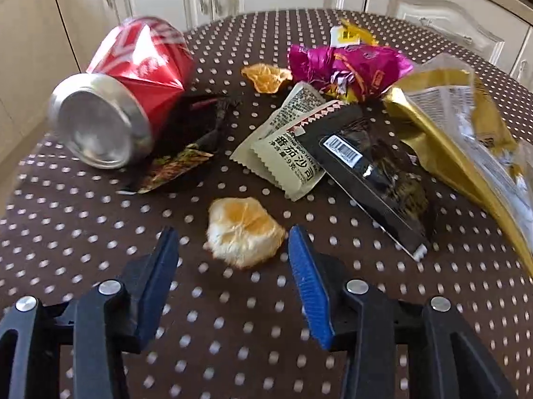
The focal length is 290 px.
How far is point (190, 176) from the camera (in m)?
0.16
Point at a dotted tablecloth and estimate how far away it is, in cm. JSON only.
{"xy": [231, 362], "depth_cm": 9.5}
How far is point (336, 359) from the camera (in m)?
0.09
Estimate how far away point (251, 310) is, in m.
0.11
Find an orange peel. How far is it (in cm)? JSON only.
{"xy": [243, 231], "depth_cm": 12.7}
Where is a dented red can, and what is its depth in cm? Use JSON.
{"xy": [125, 97], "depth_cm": 12.5}
